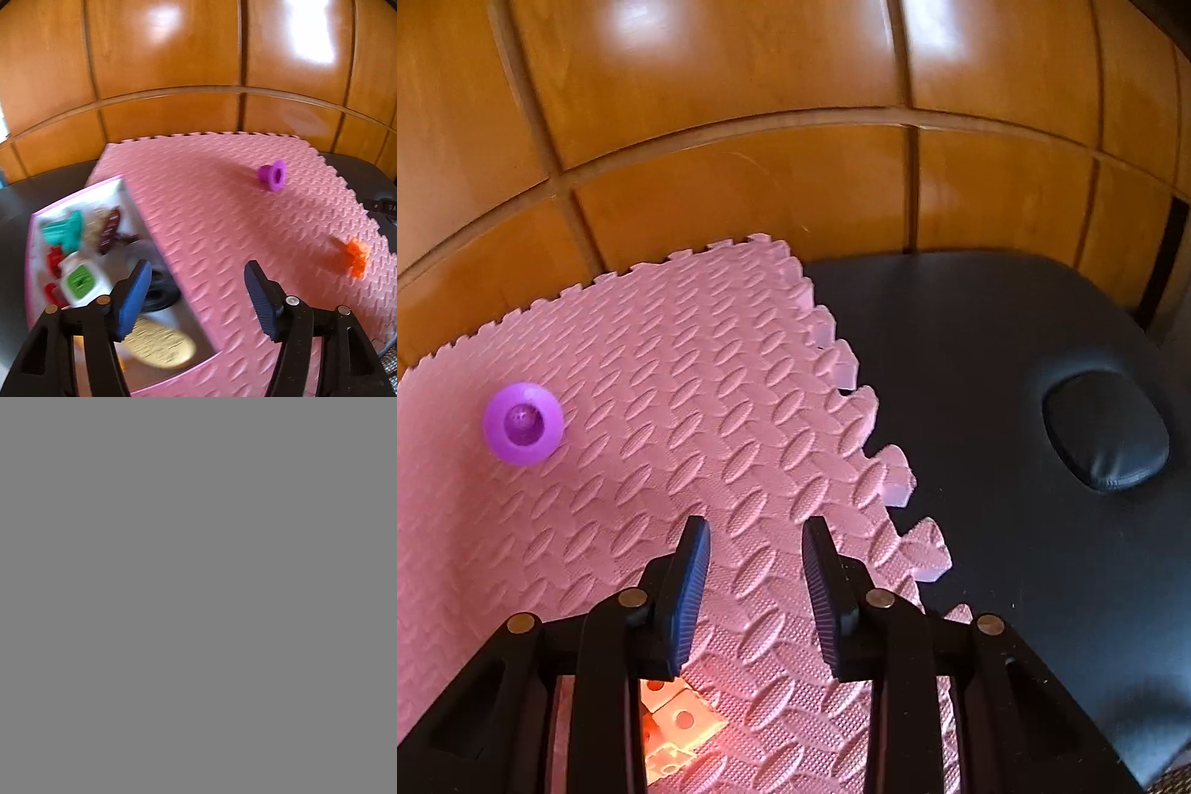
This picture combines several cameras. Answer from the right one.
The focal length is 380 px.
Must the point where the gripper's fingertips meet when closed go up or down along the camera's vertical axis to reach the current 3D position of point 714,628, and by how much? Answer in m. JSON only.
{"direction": "down", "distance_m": 0.056}

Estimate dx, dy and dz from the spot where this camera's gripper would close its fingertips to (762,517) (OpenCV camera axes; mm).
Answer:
(-3, 13, 54)

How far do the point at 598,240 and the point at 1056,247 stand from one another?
2.221 feet

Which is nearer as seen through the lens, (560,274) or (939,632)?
(939,632)

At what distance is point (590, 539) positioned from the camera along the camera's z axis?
17.3cm

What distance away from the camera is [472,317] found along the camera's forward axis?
0.354 m

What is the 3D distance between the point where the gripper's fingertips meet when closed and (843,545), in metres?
0.059

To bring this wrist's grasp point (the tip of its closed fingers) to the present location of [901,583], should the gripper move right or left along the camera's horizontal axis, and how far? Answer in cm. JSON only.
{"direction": "right", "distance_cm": 6.2}

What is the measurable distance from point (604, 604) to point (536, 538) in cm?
15.9

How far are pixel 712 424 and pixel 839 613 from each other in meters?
0.163

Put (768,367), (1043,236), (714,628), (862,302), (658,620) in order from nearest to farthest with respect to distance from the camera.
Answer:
(658,620), (714,628), (768,367), (862,302), (1043,236)

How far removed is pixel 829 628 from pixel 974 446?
6.57 inches

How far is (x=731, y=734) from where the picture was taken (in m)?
0.106

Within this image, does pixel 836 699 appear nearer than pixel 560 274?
Yes

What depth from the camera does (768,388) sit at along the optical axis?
0.238 m

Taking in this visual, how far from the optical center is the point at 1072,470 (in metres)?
0.208

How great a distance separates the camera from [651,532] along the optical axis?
6.91 inches

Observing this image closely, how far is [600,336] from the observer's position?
0.298 m

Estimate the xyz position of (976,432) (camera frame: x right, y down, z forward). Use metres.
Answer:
(0.115, 0.021, 0.215)

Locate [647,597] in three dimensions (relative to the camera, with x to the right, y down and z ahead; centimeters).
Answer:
(-3.2, 4.4, 7.0)

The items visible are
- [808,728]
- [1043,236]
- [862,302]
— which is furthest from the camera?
[1043,236]

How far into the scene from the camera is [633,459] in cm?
20.8

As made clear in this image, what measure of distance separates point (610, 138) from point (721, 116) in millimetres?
115

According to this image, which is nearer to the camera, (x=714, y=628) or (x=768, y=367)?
(x=714, y=628)

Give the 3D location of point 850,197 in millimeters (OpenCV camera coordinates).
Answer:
(71, -234, 395)

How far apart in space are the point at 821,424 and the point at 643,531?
0.115 metres

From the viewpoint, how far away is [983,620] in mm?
69
